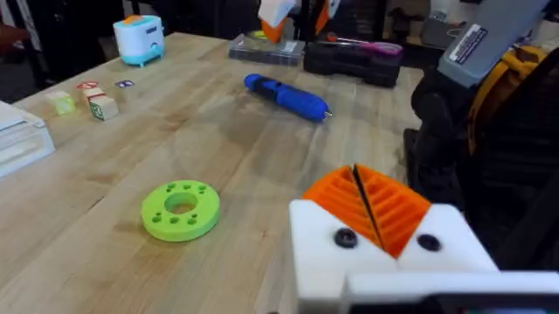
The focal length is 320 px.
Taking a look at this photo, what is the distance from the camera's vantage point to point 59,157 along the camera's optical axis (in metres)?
0.46

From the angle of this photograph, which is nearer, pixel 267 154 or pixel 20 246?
pixel 20 246

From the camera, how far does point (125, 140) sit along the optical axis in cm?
50.7

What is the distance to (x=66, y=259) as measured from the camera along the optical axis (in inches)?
12.82

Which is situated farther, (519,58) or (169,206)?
(519,58)

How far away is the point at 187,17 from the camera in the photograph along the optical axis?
5.436ft

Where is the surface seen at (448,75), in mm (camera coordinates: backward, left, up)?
(-405, -218, 108)

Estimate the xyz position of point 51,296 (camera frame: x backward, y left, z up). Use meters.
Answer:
(-0.292, 0.207, -0.126)

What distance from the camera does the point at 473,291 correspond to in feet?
0.27

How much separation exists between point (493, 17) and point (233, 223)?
1.248 feet

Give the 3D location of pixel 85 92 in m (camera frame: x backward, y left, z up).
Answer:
(-0.569, 0.344, 0.121)

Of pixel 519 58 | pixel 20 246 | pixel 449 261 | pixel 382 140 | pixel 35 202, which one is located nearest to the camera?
pixel 449 261

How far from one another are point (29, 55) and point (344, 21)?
223.8 cm

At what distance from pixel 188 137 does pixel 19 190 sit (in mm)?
230

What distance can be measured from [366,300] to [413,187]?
0.39 metres

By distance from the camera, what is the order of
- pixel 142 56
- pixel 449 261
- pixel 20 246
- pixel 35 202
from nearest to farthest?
pixel 449 261, pixel 20 246, pixel 35 202, pixel 142 56

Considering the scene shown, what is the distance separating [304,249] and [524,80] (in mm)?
1319

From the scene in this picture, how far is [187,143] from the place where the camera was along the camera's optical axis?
0.51 meters

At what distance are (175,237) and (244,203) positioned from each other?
3.82 inches

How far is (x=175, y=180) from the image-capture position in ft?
1.44

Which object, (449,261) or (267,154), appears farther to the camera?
(267,154)

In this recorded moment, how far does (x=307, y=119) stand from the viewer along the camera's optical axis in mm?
606

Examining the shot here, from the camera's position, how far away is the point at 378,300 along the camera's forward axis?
83 millimetres
